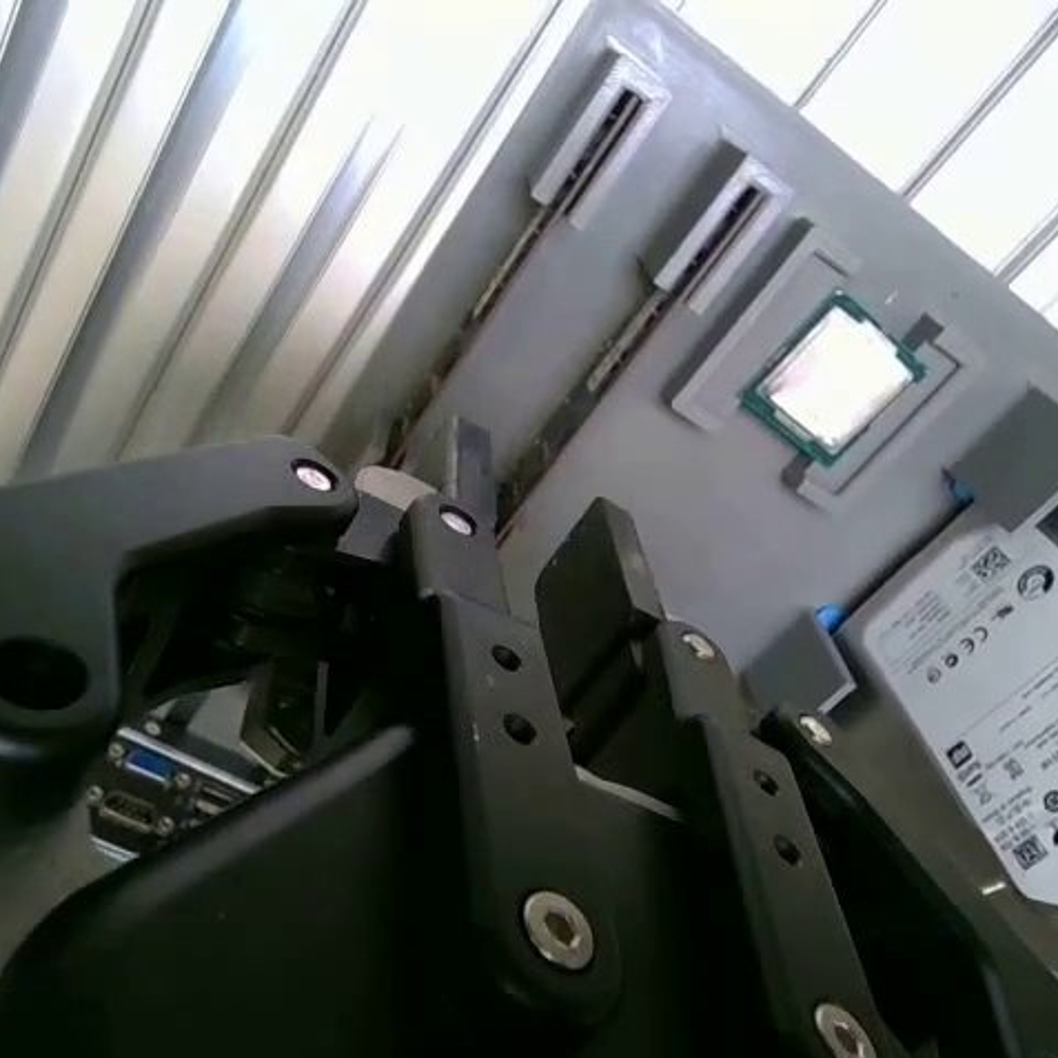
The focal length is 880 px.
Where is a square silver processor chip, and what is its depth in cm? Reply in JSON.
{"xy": [841, 375], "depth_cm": 23.5}
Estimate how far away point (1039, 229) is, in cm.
23.3
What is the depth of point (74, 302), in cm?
24.2
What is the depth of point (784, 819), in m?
0.089
